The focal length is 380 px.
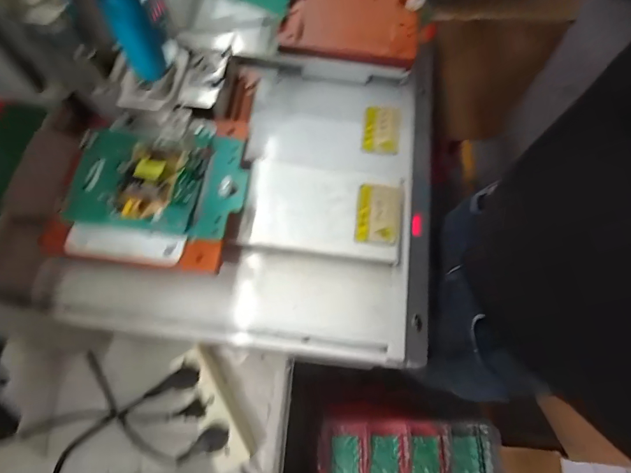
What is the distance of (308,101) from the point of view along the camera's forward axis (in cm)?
59.3

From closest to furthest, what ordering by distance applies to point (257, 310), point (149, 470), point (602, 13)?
1. point (257, 310)
2. point (149, 470)
3. point (602, 13)

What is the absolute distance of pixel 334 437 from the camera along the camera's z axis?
0.80 meters

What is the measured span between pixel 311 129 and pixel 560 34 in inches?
22.91

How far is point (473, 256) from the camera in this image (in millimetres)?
454

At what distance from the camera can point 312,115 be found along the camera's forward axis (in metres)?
0.59

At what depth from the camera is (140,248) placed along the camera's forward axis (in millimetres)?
428

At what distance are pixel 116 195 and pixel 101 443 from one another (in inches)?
13.70

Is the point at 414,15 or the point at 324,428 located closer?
the point at 414,15

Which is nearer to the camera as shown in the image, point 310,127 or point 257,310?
point 257,310

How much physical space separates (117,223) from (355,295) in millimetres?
290

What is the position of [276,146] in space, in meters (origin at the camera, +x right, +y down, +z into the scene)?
(-0.057, -0.130, 0.557)

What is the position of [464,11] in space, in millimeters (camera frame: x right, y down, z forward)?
(287, -432, 734)

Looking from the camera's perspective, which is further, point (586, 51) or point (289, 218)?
point (586, 51)

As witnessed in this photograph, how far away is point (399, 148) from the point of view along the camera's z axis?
1.815 feet

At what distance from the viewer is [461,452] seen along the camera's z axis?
0.80 m

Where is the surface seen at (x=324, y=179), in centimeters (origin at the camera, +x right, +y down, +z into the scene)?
(1.1, -7.6, 50.9)

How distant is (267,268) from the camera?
0.48 m

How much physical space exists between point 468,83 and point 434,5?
0.18m

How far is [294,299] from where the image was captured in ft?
1.55

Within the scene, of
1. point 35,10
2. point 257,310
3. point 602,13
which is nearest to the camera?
point 35,10

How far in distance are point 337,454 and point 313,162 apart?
24.03 inches

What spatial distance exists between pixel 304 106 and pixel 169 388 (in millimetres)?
450
